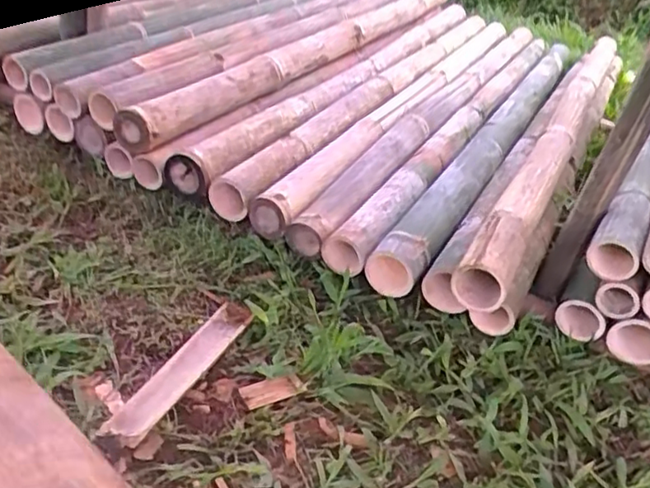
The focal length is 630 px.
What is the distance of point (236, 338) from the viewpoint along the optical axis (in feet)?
3.10

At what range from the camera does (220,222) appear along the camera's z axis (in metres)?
1.18

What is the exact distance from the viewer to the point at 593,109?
69.31 inches

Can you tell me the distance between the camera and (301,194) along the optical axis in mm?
1139

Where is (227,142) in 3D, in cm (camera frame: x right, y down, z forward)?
(-19.0, -19.9, 123.6)

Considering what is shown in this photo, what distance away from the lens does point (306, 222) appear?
42.13 inches

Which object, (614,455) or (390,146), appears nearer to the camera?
(614,455)

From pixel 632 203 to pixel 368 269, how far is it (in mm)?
432

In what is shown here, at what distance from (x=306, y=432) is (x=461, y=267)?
1.005ft

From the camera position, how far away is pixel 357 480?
775 millimetres

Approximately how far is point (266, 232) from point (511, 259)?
1.449ft

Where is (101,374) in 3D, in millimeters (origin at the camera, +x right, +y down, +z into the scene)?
(-309, 181, 872)

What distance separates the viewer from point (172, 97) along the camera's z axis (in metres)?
1.29

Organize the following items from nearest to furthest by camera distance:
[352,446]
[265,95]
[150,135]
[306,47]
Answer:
[352,446]
[150,135]
[265,95]
[306,47]

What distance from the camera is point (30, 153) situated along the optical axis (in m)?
1.42

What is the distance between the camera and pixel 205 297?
3.444ft

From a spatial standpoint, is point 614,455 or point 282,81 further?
point 282,81

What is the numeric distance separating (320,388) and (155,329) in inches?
10.60

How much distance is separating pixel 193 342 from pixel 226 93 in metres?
0.66

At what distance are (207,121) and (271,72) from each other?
264mm

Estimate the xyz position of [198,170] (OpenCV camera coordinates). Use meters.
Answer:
(-0.245, -0.143, 1.226)

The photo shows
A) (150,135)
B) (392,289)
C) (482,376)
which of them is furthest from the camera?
(150,135)

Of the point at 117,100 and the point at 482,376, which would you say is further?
the point at 117,100
